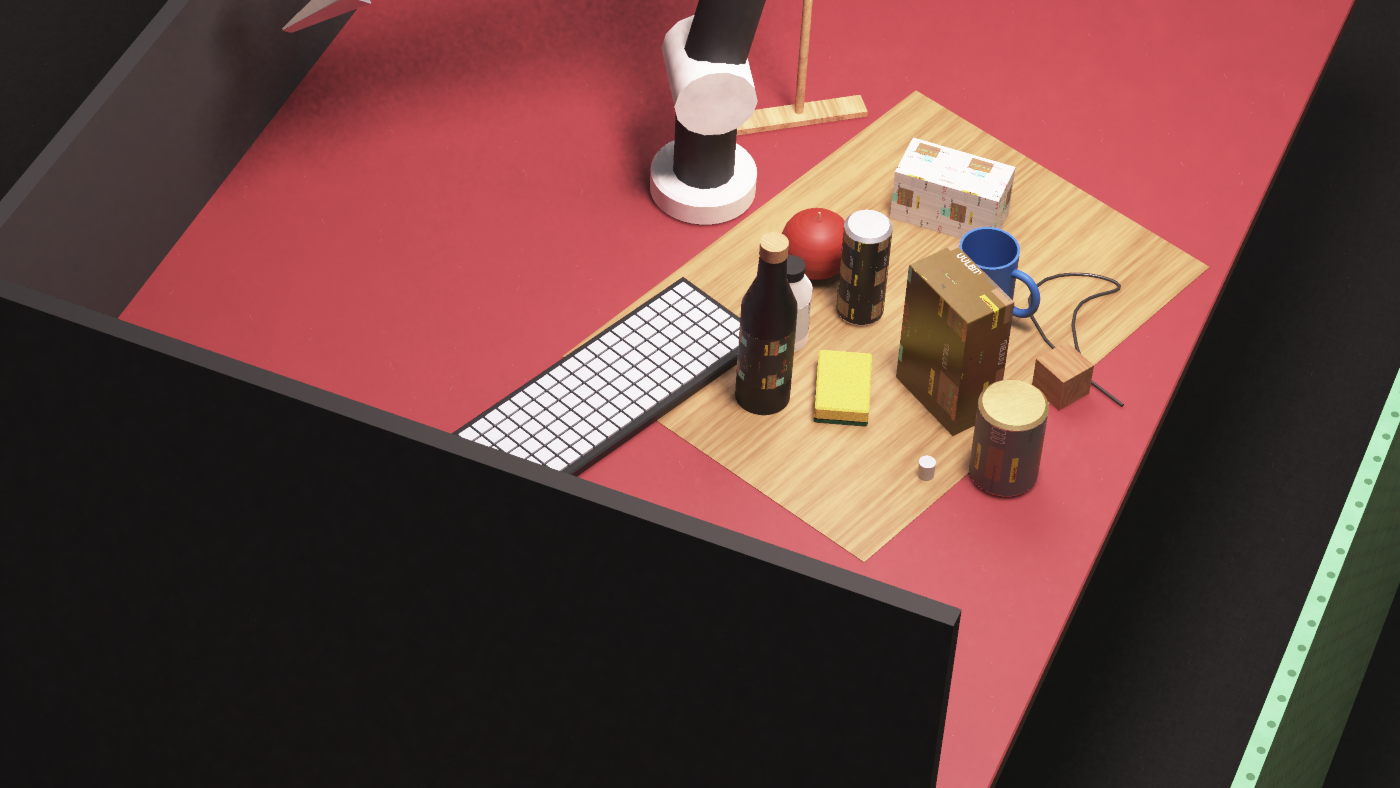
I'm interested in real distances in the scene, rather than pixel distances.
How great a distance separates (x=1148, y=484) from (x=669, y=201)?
1.120 m

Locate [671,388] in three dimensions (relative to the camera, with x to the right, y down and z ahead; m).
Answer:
(-0.031, -0.006, 3.823)

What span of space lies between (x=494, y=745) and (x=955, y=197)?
39.87 inches

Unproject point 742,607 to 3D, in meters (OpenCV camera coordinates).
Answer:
(0.036, 0.181, 2.998)

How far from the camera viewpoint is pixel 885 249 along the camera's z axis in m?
3.846

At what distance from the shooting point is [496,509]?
3042mm

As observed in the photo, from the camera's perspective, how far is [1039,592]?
366.7 cm

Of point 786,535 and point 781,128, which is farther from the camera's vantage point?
point 781,128

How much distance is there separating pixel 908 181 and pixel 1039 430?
42.8 cm

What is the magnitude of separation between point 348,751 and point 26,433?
0.438 m

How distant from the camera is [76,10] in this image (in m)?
5.455

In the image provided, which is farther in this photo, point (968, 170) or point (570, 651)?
point (968, 170)

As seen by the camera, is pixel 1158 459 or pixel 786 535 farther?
pixel 1158 459

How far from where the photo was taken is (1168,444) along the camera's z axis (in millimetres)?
4914

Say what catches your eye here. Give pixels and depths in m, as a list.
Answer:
- can [864, 267]: 3.854 m

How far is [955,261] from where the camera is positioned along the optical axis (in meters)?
3.752

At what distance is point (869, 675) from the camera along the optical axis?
2991mm

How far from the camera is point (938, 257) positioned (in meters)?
3.755
